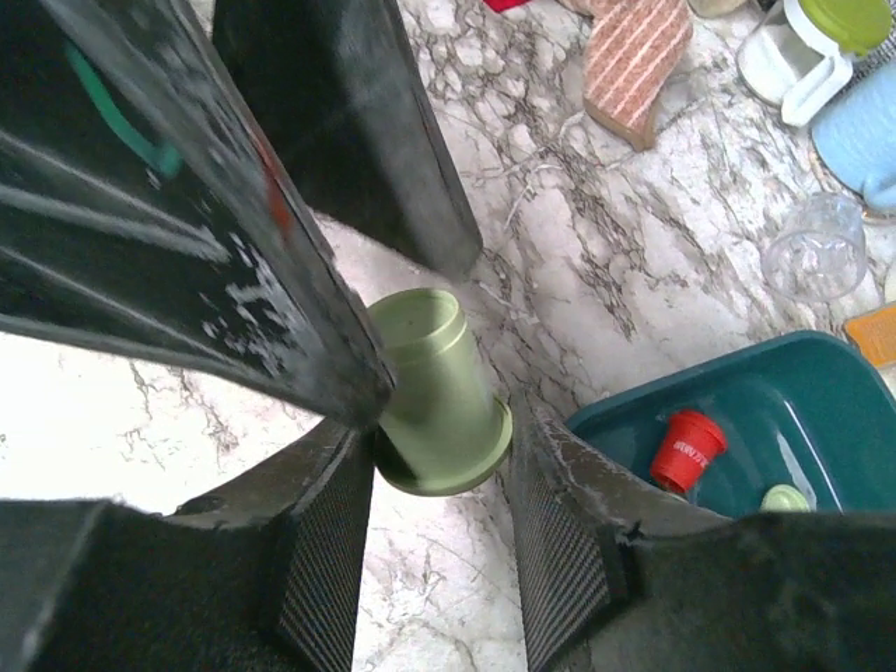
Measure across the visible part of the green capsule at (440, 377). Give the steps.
Physical span ≈ 4.8 cm
Opposite edges: (436, 289), (446, 494)
Span in the image = sqrt((446 - 436)^2 + (494 - 289)^2) = 205 px
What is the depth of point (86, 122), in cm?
6.6
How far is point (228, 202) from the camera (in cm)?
6.9
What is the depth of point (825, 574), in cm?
3.1
